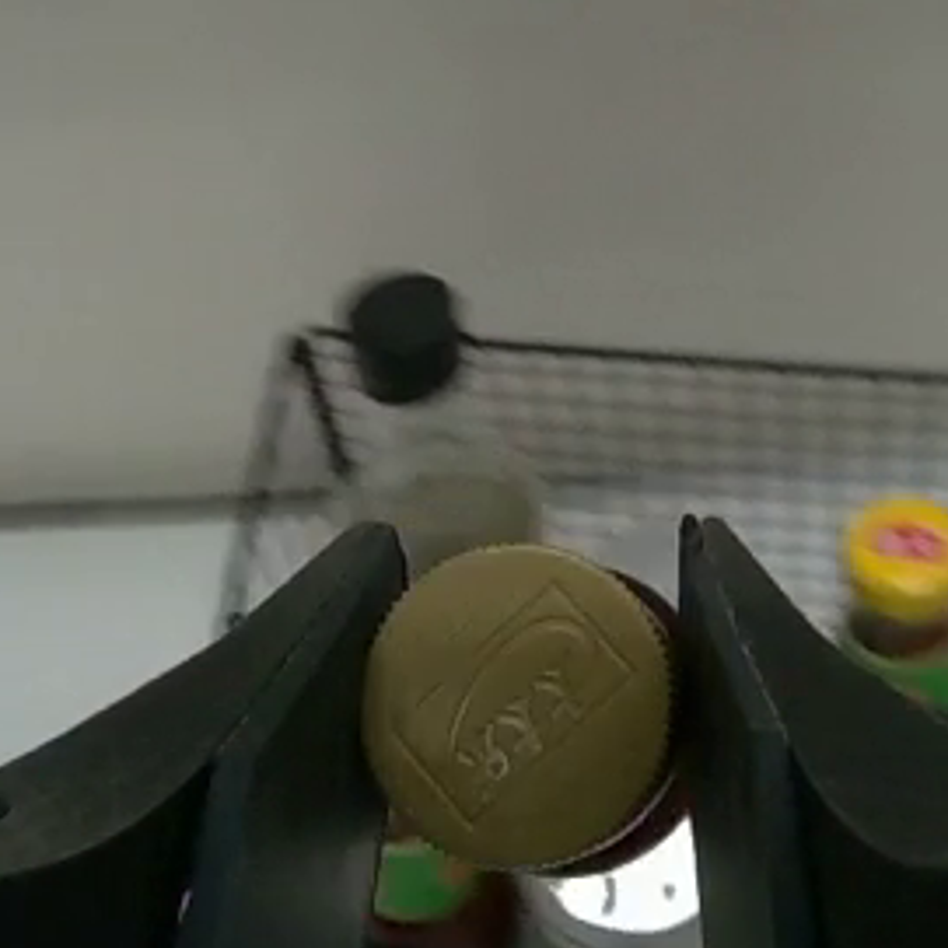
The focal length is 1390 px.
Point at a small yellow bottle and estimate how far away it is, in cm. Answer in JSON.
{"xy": [515, 718], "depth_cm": 12.0}
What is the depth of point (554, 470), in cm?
70.7
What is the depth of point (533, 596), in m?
0.123
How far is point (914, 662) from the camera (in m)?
0.366
